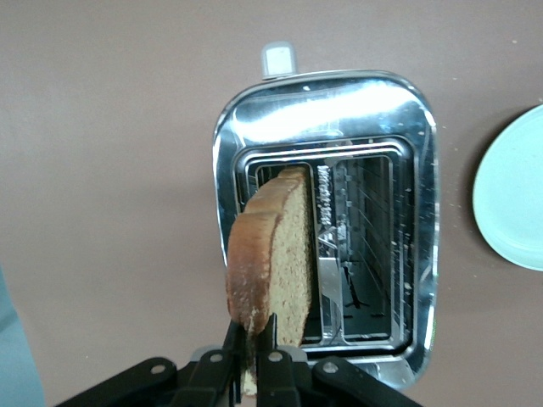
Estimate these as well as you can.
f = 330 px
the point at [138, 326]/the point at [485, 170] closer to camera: the point at [485, 170]
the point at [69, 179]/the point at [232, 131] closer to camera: the point at [232, 131]
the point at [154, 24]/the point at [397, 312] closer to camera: the point at [397, 312]
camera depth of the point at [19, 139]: 413 mm
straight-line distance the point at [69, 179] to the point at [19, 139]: 78 mm
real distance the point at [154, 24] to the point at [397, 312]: 388 mm
